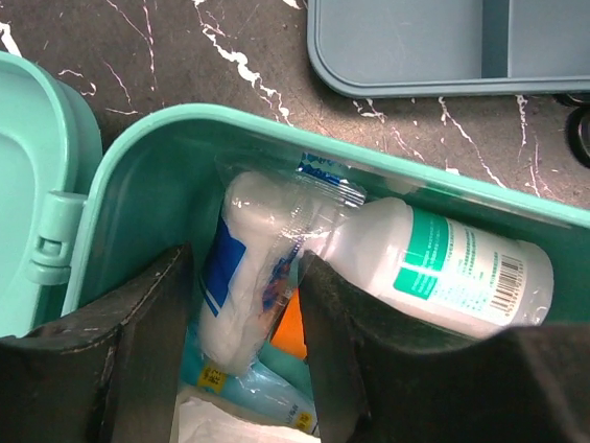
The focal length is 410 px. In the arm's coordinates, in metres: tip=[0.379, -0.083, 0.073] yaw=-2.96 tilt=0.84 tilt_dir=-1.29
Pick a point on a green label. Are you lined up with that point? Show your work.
Green label: pixel (417, 280)
Spot straight below the gripper: (243, 259)
Error right in the image ≈ 0.063 m
Error up in the image ≈ -0.009 m
Image right, in the arm's axes = (cos(yaw), sin(yaw)) = (cos(-2.96), sin(-2.96)) = (-0.984, -0.181)
Image up, in the arm's axes = (-sin(yaw), cos(yaw)) = (0.181, -0.984)
Move = error right · image right + error up · image up = 0.063 · (-0.984, -0.181) + (-0.009) · (0.181, -0.984) = (-0.064, -0.003) m
Target = tip + move = (0.379, -0.083) + (-0.064, -0.003) = (0.315, -0.086) m
Distance to move = √((-0.064)² + (-0.003)²) = 0.064 m
Lined up (within 0.02 m)? 0.064 ≥ 0.02, so no
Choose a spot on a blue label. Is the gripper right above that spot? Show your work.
Blue label: pixel (227, 252)
Spot straight below the gripper: (243, 259)
Error right in the image ≈ -0.004 m
Error up in the image ≈ 0.004 m
Image right, in the arm's axes = (cos(yaw), sin(yaw)) = (cos(-2.96), sin(-2.96)) = (-0.984, -0.181)
Image up, in the arm's axes = (-sin(yaw), cos(yaw)) = (0.181, -0.984)
Move = error right · image right + error up · image up = -0.004 · (-0.984, -0.181) + 0.004 · (0.181, -0.984) = (0.005, -0.003) m
Target = tip + move = (0.379, -0.083) + (0.005, -0.003) = (0.384, -0.086) m
Distance to move = √(0.005² + (-0.003)²) = 0.006 m
Lined up (within 0.02 m)? 0.006 < 0.02, so yes
